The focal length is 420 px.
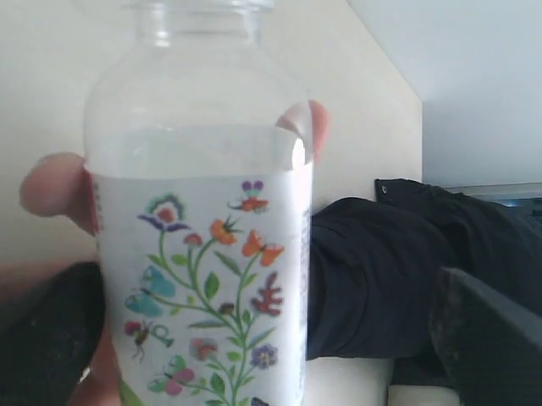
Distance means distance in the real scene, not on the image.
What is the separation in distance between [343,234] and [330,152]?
0.123 m

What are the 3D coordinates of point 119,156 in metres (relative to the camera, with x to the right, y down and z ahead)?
(-0.034, -0.006, 0.094)

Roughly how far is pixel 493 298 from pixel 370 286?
22.7cm

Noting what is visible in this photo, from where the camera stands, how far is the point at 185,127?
93 mm

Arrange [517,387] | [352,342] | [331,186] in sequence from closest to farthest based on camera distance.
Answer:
[517,387] < [352,342] < [331,186]

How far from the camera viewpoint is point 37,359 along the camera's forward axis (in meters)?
0.089

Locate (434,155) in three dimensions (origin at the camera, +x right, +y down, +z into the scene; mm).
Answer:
(358, -63, 907)

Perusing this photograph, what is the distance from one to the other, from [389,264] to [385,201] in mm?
170

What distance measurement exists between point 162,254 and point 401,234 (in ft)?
1.004

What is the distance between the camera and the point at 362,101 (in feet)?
1.651

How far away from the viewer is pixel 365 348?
342 mm

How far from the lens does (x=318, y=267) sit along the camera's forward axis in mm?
293

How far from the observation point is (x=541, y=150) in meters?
0.830

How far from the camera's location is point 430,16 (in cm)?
50.6

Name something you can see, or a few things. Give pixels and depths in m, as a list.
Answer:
- bottle (199,255): 0.097 m

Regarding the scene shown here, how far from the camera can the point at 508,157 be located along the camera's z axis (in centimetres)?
88.3

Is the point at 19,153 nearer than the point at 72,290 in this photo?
No

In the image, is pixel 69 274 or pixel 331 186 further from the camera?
pixel 331 186
